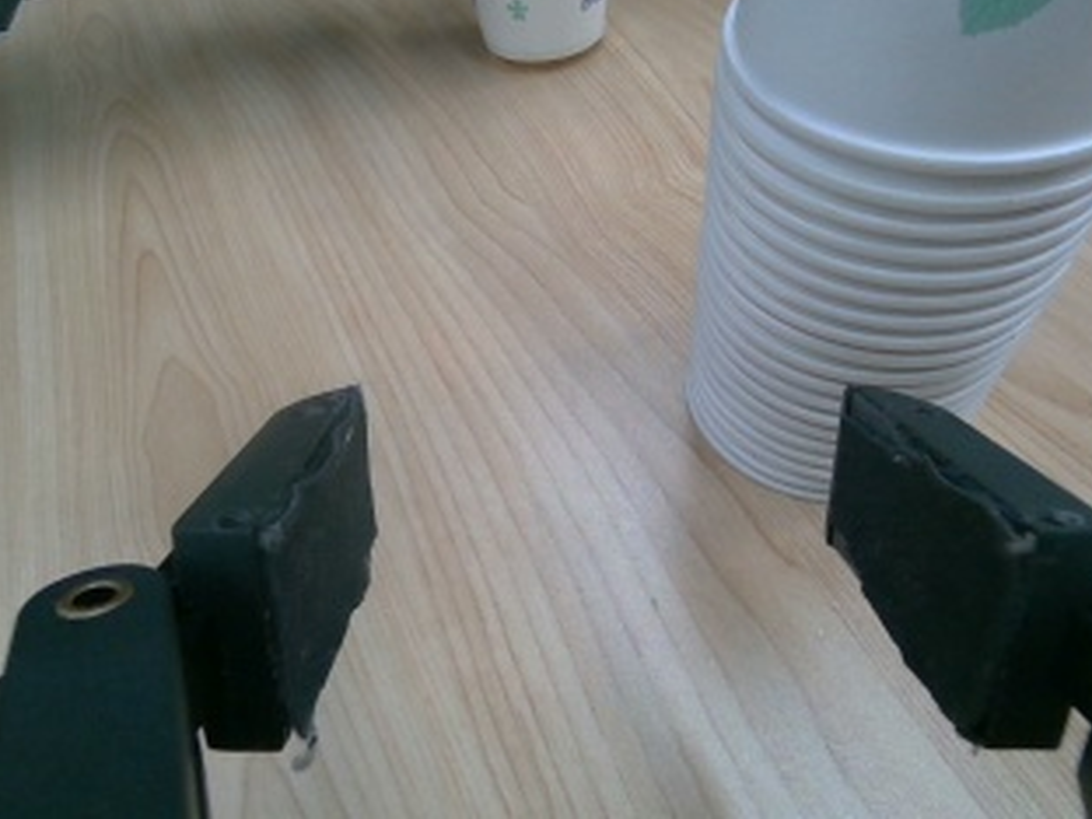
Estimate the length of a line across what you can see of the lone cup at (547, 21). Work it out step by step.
Physical size: about 5.2 cm
Edges: (477, 21), (603, 21)
Size in pixels = 603 - 477 = 126 px
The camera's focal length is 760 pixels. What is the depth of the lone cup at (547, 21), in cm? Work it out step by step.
Depth = focal length * physical size / size in pixels = 760 * 5.2 / 126 = 31.4 cm
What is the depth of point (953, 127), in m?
0.11
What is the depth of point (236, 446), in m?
0.22
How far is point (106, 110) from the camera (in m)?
0.34
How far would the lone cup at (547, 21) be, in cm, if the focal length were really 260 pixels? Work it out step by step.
Depth = focal length * physical size / size in pixels = 260 * 5.2 / 126 = 10.7 cm
